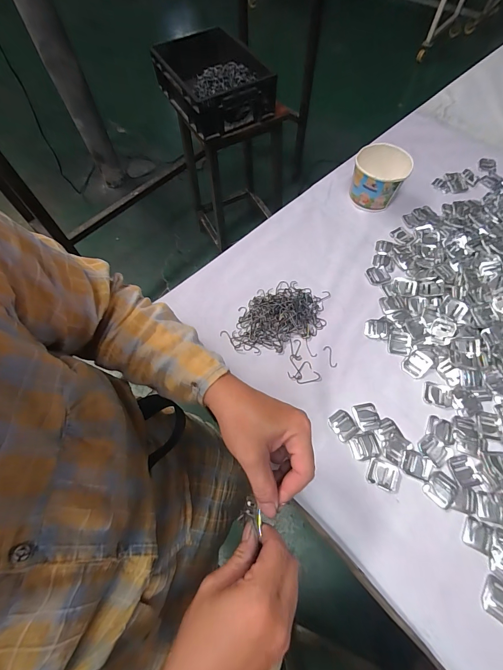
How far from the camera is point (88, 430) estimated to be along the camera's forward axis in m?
0.245

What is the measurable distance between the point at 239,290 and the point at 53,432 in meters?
0.339

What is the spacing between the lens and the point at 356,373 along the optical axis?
1.470 feet

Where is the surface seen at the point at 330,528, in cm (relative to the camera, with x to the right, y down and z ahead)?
(9.0, 22.0, 36.9)

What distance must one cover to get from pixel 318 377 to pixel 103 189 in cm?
172.0

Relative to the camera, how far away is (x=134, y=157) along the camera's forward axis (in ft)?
5.892

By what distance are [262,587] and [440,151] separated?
780 millimetres

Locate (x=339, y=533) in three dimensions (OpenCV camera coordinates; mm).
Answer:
(100, 223, 366)

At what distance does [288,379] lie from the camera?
0.438 m

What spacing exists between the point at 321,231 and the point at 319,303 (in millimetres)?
150

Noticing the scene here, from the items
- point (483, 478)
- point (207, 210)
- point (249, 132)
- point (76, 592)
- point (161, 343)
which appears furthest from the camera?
point (207, 210)

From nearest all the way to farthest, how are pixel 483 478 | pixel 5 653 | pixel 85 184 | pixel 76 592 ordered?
pixel 5 653
pixel 76 592
pixel 483 478
pixel 85 184

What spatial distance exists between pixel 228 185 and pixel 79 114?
0.822 metres

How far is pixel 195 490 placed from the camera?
0.470 m

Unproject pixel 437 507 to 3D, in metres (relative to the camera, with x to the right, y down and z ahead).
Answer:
(0.219, 0.201, 0.380)

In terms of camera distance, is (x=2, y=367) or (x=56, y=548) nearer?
(x=2, y=367)

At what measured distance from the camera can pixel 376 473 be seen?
0.392 metres

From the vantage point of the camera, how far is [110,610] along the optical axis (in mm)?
271

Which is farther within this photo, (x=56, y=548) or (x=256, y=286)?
(x=256, y=286)

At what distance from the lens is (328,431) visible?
41.4cm

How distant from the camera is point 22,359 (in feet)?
0.649

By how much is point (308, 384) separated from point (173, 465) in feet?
0.667

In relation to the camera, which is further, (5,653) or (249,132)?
(249,132)
